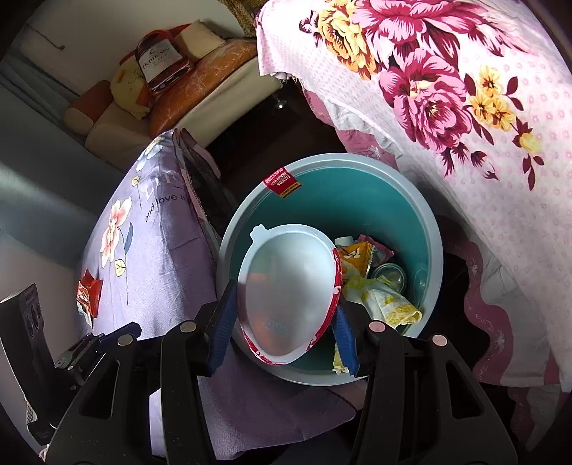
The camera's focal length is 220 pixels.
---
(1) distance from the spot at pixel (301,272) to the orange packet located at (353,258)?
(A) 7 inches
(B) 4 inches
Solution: A
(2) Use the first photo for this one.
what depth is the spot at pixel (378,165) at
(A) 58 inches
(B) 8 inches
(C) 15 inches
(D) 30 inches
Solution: B
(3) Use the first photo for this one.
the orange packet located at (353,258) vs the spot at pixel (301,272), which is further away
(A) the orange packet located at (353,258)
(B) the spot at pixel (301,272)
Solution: A
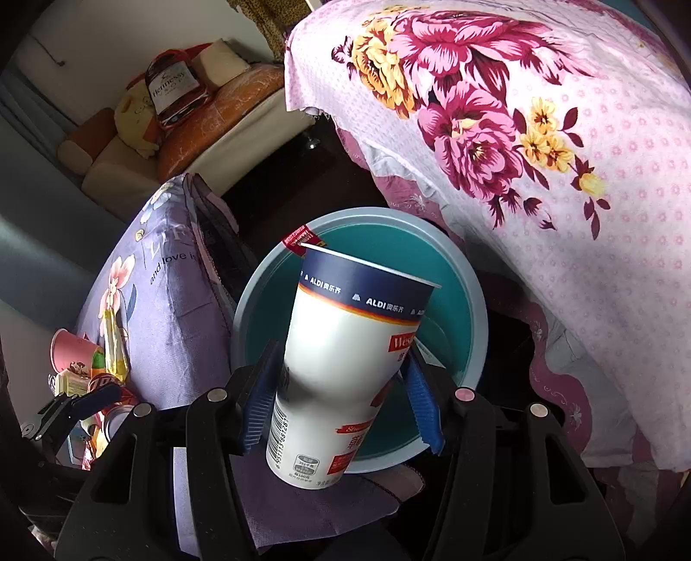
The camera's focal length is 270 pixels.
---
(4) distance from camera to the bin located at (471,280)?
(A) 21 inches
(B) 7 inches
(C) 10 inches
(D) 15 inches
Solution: B
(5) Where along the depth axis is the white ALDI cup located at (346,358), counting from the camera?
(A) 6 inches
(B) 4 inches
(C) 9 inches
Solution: B
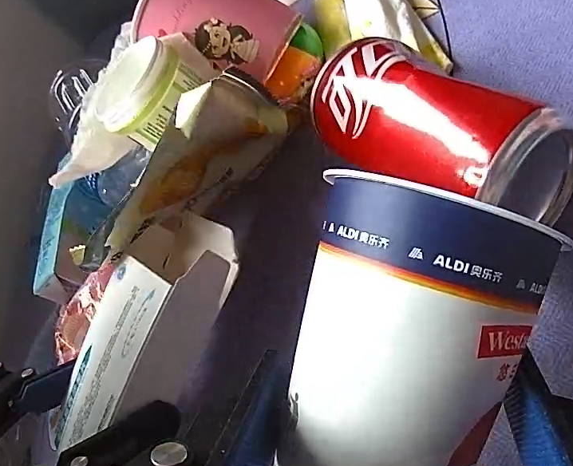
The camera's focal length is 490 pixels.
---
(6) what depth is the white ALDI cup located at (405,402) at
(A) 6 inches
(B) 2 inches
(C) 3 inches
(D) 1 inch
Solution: C
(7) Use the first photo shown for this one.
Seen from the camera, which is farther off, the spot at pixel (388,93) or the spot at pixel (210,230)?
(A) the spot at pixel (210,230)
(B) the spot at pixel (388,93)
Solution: A
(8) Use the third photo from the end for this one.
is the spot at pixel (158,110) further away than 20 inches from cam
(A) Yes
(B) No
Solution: A
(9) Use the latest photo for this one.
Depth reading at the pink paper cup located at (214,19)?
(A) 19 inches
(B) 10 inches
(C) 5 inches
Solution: B
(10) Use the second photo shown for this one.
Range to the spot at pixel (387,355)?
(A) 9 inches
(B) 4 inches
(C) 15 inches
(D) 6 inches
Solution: B
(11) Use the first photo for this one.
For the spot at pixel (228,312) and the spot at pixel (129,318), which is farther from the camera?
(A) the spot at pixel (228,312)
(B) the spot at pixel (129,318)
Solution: B
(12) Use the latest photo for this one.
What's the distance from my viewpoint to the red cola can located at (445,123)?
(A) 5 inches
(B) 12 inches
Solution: A
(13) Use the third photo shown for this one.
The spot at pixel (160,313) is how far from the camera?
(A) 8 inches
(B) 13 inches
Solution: A
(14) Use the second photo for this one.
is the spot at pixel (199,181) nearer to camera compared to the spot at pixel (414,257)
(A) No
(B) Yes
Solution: A
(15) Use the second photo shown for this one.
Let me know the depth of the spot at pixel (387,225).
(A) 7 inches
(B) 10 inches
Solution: B
